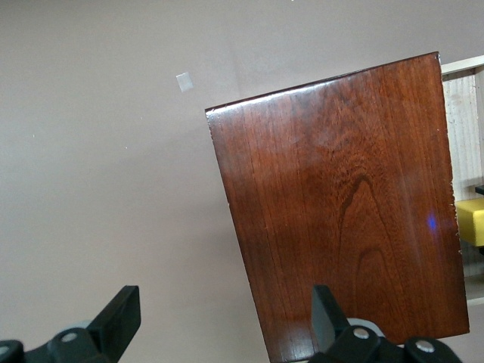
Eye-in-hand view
What distance lies between the box located at (x=340, y=219) and the tips of the gripper, in centimeters? 22.0 cm
